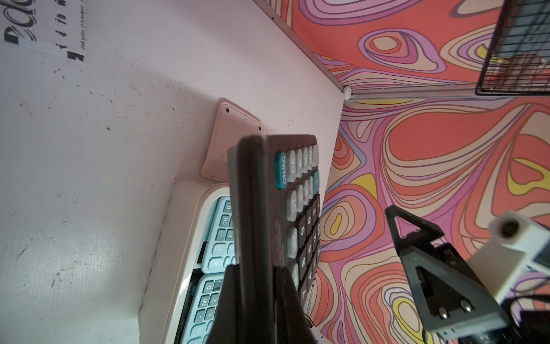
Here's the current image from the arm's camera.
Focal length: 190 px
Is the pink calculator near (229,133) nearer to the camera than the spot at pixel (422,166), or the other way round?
pink calculator near (229,133)
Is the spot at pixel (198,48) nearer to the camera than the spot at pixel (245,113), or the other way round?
spot at pixel (198,48)
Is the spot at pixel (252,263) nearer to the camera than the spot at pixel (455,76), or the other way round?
spot at pixel (252,263)
